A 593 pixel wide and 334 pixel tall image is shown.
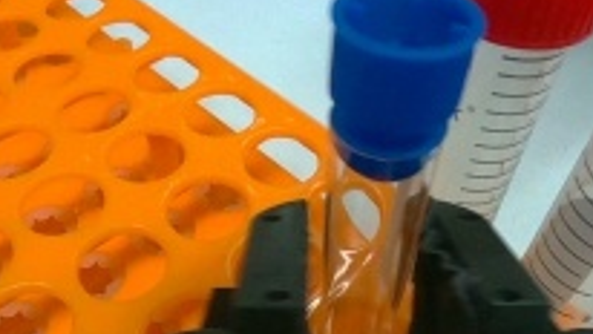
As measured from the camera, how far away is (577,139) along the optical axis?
232 millimetres

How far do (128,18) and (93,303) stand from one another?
100 mm

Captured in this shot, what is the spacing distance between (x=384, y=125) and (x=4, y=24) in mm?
161

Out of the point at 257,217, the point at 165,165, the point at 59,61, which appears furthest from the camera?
the point at 59,61

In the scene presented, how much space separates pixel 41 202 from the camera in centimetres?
14.0

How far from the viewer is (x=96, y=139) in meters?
0.153

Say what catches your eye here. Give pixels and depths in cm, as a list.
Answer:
- blue-capped tube (392, 162): 6.5 cm

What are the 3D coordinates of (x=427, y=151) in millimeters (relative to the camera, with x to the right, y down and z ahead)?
(13, -2, 64)

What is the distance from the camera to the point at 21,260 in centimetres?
12.7

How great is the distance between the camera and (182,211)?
0.462 ft

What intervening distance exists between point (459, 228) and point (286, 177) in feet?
0.222

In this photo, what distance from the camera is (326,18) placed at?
28.2 centimetres

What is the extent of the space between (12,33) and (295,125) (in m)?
0.092

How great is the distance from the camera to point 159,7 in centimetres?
28.4

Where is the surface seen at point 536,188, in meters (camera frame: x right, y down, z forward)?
(0.083, 0.008, 0.214)

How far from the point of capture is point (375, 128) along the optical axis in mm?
62

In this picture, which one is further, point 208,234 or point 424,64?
point 208,234

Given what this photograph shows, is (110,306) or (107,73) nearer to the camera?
(110,306)
